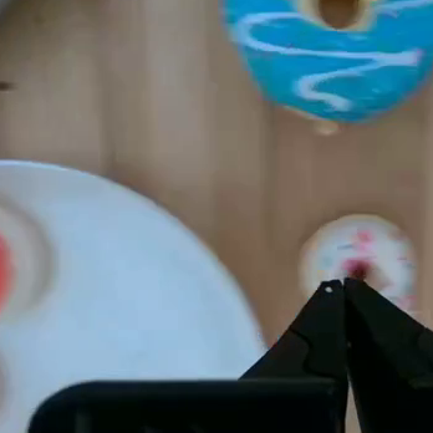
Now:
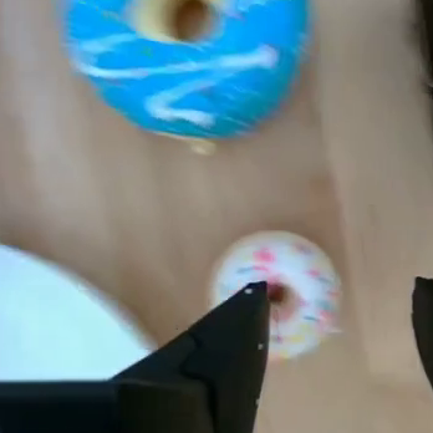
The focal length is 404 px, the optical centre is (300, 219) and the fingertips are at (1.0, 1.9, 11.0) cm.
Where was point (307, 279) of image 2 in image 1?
[397, 264]
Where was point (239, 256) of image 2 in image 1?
[341, 234]
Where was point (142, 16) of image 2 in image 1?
out of view
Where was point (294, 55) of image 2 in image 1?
[431, 60]
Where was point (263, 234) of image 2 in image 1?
[360, 216]
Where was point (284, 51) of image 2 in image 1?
[426, 54]
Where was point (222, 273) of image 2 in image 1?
[321, 245]
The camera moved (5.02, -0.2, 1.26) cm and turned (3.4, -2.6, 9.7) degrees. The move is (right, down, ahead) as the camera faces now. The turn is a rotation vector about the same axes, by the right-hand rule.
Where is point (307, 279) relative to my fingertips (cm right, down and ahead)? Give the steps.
Same point in image 1: (397, 264)
Lens distortion: small
Without the rotation = (397, 264) rotated by (-3.4, 2.6, -9.7) degrees = (426, 270)
Shift in x = 426 − 307 = 119 px
Pixels from centre = 426 − 300 = 126 px
Depth = (focal length × move right − pixels from centre × move ahead) ÷ shift = (404 × 5.02 − 126 × 1.26) ÷ 119 = (2028.08 − 158.76) ÷ 119 = 1869.32 ÷ 119 = 15.7 cm
Right of the camera = (x − centre x) × depth ÷ focal length = (307 − 300) × 15.7 ÷ 404 = 0.3 cm
Down from the camera = (y − centre y) × depth ÷ focal length = (279 − 219) × 15.7 ÷ 404 = 2.3 cm
From the fingertips = (right, down, depth) − fingertips = (0.3, 2.3, 15.7) − (1.0, 1.9, 11.0) = (-0.7, 0.4, 4.7) cm
Would the fingertips close on that exact spot? no
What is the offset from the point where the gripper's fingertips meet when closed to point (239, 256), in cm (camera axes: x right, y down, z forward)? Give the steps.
Same point in image 1: (341, 234)
Lens distortion: small
Without the rotation = (341, 234) rotated by (-3.4, 2.6, -9.7) degrees = (364, 249)
Shift in x = 364 − 239 = 125 px
Pixels from centre = 364 − 300 = 64 px
Depth = (focal length × move right − pixels from centre × move ahead) ÷ shift = (404 × 5.02 − 64 × 1.26) ÷ 125 = (2028.08 − 80.64) ÷ 125 = 1947.44 ÷ 125 = 15.6 cm
Right of the camera = (x − centre x) × depth ÷ focal length = (239 − 300) × 15.6 ÷ 404 = -2.4 cm
Down from the camera = (y − centre y) × depth ÷ focal length = (256 − 219) × 15.6 ÷ 404 = 1.4 cm
From the fingertips = (right, down, depth) − fingertips = (-2.4, 1.4, 15.6) − (1.0, 1.9, 11.0) = (-3.4, -0.5, 4.6) cm
Would the fingertips close on that exact spot? no
